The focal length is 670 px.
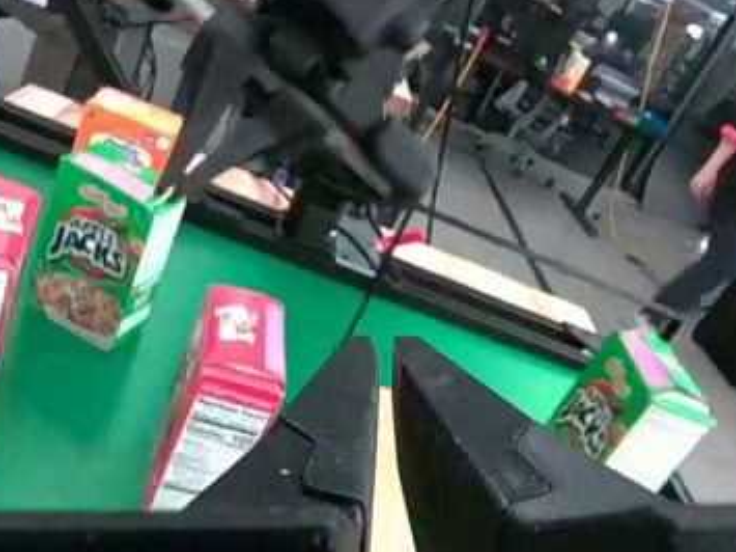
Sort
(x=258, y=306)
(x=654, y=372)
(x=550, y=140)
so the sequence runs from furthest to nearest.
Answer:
(x=550, y=140) → (x=654, y=372) → (x=258, y=306)

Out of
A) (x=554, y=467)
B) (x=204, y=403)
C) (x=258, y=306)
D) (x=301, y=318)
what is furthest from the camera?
(x=301, y=318)

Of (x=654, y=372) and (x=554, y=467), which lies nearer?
(x=554, y=467)

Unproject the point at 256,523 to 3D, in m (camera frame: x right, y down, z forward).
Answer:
(-0.006, 0.013, 0.035)

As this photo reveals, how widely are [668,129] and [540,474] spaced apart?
517.4 cm

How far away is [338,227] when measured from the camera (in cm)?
70.4

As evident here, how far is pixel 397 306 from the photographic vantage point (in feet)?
2.295

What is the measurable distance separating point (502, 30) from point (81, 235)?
4082 millimetres

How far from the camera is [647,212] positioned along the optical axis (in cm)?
506.6

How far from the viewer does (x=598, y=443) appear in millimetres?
401

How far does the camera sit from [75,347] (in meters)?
0.447

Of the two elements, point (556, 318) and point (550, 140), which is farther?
point (550, 140)

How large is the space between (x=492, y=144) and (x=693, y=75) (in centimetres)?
139.1

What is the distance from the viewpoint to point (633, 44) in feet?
14.915

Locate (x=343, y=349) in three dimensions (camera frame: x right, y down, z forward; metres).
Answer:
(-0.004, 0.011, 0.101)

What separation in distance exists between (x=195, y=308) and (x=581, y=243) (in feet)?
12.785

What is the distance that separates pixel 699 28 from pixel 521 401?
4.682 meters

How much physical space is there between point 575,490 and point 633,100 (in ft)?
16.702

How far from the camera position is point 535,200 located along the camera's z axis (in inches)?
181.22

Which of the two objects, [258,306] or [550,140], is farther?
[550,140]

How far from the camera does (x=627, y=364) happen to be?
403mm

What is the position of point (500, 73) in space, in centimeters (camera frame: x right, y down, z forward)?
(84.0, -128.9, 434.6)

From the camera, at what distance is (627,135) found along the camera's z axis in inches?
184.88
